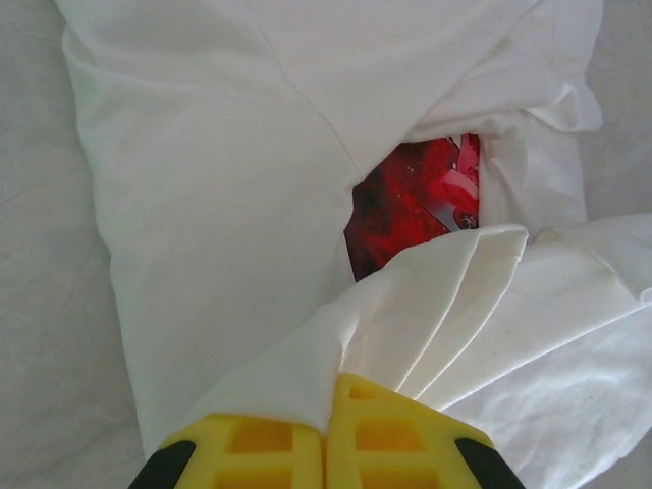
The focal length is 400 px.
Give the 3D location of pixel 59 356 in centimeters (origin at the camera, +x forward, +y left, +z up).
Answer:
(13.1, 8.6, -3.6)

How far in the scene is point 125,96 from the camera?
128 mm

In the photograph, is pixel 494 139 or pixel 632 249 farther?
pixel 494 139

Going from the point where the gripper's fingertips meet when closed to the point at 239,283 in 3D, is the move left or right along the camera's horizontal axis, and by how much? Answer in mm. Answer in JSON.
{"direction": "left", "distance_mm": 29}

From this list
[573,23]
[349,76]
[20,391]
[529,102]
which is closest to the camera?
[20,391]

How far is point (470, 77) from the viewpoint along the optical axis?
181mm

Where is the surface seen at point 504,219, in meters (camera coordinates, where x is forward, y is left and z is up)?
(0.212, -0.098, 0.014)

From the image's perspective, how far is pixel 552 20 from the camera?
219 mm

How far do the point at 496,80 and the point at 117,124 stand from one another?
0.538 ft

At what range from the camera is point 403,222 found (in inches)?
7.56

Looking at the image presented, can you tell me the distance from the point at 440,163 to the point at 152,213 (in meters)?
0.139

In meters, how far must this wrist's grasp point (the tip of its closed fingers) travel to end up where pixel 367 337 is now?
0.018

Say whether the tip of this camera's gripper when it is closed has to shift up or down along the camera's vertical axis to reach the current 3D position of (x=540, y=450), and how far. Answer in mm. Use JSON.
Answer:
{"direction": "down", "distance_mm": 60}

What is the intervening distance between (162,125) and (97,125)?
0.067 feet

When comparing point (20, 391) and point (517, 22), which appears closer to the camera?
point (20, 391)

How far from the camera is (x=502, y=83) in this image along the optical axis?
188 mm

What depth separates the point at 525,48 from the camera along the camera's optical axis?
0.200 metres

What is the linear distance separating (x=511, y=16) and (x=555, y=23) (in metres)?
0.047

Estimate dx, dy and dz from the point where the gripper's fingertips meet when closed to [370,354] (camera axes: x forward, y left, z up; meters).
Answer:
(0.005, -0.011, 0.009)

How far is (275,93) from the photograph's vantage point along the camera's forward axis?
0.147 metres

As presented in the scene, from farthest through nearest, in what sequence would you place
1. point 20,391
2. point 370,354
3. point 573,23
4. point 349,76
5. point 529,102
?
point 573,23 > point 529,102 > point 349,76 > point 20,391 > point 370,354

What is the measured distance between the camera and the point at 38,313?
0.128 m

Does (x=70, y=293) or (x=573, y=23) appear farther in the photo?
(x=573, y=23)

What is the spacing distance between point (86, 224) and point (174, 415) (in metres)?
0.071

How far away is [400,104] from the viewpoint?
0.165 meters

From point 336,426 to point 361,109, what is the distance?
126mm

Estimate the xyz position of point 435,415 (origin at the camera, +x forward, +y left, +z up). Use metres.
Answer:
(0.070, -0.020, -0.030)
